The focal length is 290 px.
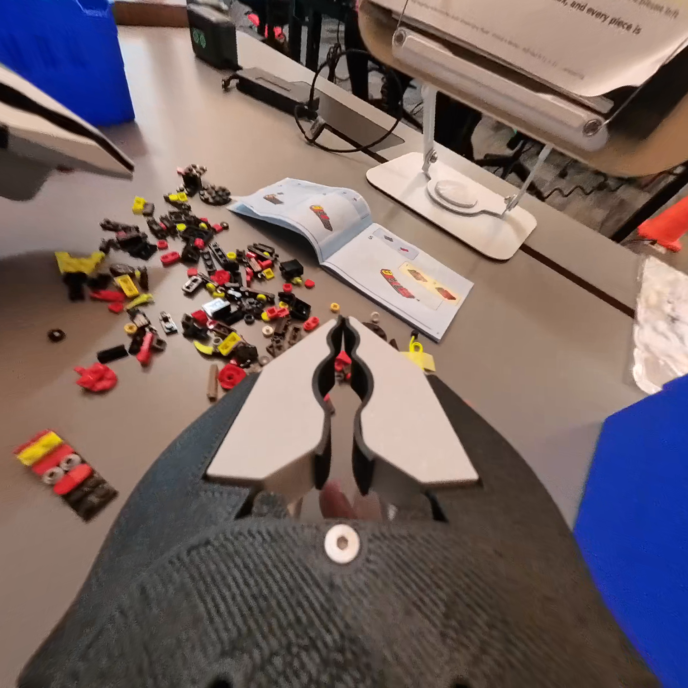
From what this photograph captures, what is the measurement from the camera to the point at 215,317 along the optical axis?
0.732 ft

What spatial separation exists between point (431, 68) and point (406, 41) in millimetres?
33

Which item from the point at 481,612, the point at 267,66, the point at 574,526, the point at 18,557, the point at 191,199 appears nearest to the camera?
the point at 481,612

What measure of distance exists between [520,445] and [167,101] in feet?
1.974

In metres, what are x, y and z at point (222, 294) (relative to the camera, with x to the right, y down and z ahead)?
(-0.100, -0.040, 0.236)

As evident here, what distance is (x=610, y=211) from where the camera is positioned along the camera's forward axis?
2.348m

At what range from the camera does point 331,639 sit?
40 millimetres

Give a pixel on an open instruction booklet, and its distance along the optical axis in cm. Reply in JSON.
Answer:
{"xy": [354, 253], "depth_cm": 30.0}

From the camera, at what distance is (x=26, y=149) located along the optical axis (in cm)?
16.8

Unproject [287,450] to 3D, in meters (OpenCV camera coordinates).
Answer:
(-0.014, 0.026, 0.070)

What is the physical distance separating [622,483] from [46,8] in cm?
58.7

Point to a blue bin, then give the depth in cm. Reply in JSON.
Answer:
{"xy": [63, 56], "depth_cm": 28.2}

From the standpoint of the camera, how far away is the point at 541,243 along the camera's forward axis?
1.313ft

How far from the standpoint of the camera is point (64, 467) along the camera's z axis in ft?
0.497

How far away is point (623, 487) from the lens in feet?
0.577

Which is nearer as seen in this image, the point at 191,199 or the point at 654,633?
the point at 654,633

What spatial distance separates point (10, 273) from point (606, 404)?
19.52 inches

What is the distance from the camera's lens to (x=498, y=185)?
475 mm

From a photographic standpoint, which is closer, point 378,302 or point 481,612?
point 481,612
